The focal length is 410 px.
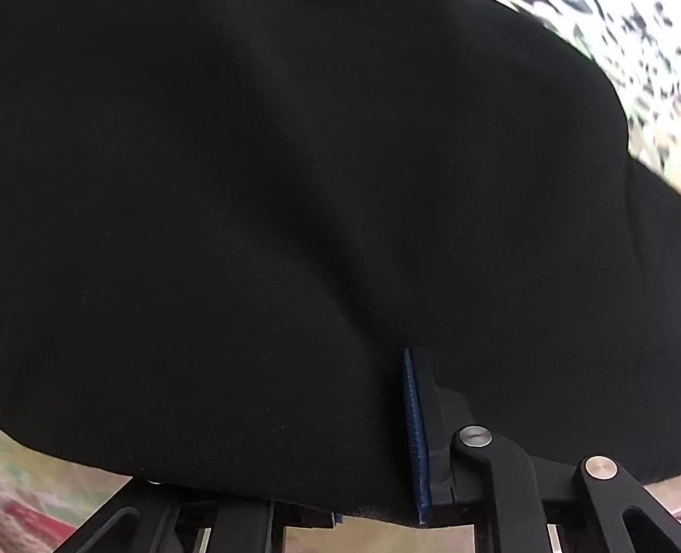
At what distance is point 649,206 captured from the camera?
185mm

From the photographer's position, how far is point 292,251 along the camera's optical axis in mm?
119

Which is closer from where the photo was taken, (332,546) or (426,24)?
(332,546)

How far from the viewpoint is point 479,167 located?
145mm

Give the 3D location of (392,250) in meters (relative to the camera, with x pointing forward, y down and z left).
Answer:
(0.130, -0.008, -0.017)

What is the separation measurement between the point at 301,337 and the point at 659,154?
0.297 m

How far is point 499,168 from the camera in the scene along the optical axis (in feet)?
0.483

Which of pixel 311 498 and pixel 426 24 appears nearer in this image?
pixel 311 498

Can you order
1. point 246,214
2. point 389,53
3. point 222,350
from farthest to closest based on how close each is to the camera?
point 389,53, point 246,214, point 222,350

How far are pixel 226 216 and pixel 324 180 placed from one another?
32 mm

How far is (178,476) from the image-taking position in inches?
2.77

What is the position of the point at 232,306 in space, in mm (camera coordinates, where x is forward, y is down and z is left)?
(104, 8, 28)

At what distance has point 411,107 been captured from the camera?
14.4 centimetres

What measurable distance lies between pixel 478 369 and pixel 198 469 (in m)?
0.098

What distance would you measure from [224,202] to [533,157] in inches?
4.83

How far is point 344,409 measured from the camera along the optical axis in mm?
96

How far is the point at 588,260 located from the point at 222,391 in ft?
0.513

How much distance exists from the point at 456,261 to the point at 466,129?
54 mm

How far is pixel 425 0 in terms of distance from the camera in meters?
0.148

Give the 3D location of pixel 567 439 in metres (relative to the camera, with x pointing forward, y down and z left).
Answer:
(0.142, 0.069, -0.092)

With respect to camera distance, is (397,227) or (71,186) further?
(397,227)

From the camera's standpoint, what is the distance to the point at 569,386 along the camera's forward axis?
0.147 meters

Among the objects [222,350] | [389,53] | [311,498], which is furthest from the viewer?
[389,53]
